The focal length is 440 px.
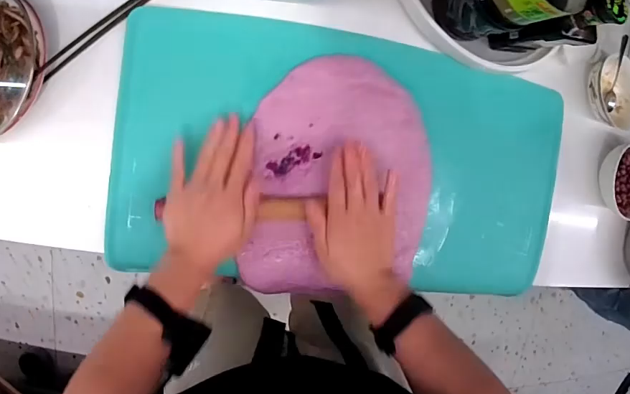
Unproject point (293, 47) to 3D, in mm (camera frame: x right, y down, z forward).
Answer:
(-20, -176, 503)

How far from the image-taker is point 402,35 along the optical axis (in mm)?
526

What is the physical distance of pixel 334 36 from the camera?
51.1 cm

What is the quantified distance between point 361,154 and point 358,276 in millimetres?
134

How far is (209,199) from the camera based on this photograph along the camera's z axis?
467 mm

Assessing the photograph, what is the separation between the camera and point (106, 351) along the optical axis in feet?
1.139

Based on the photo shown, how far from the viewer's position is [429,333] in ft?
1.450

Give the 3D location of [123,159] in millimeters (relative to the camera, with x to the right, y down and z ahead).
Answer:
(-223, -46, 482)

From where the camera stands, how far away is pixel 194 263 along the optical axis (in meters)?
0.455

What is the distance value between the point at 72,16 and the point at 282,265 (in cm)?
40.7

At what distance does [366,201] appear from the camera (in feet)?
1.619

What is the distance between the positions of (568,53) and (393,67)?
295 millimetres

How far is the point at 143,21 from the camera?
45.7 cm

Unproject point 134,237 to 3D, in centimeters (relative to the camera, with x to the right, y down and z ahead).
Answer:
(-21.6, 5.0, 50.0)

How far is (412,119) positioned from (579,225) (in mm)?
434

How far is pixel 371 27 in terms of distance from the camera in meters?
0.511
